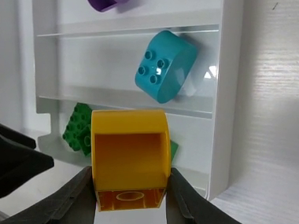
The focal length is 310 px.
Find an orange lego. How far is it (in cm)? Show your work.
Position in the image: (128, 156)
Endpoints: (91, 161), (171, 159)
Span in the image = sqrt((171 - 91)**2 + (161 - 159)**2) = 80 px
Real span ~ 3.3 cm
Depth = focal length * real span / span in the image = 310 * 3.3 / 80 = 12.8 cm
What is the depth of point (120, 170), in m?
0.130
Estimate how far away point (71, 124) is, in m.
0.416
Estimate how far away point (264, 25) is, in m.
0.259
